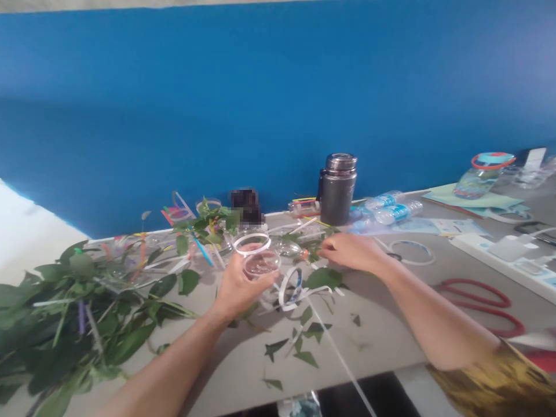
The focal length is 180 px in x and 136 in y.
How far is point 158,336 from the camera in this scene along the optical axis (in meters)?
0.32

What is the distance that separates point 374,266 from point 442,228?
386 mm

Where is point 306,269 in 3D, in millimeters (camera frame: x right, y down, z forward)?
(65, 183, 417)

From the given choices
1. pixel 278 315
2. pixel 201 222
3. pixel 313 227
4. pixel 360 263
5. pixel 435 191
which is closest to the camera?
pixel 360 263

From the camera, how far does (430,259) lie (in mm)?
414

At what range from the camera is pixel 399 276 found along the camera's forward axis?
0.876 feet

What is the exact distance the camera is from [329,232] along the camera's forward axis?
1.727ft

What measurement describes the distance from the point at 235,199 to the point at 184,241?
0.800 feet

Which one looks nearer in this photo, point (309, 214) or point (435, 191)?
point (309, 214)

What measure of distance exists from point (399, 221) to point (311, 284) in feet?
1.25

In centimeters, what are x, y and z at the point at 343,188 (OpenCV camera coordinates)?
(16.6, -6.8, 46.4)

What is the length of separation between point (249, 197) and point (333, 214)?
10.21 inches

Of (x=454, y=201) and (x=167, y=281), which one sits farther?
(x=454, y=201)

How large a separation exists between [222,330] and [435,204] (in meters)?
0.75

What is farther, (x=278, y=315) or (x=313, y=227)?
(x=313, y=227)

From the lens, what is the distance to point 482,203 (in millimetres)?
589

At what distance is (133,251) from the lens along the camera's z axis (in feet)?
1.72

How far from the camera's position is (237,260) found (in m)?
0.30

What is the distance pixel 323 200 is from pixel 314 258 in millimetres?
207

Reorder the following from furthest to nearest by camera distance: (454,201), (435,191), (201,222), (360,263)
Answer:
(435,191) > (454,201) > (201,222) > (360,263)

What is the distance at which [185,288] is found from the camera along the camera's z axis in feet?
1.30

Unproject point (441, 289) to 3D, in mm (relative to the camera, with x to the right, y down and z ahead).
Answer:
(309, 204, 350)

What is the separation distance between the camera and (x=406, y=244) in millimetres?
460
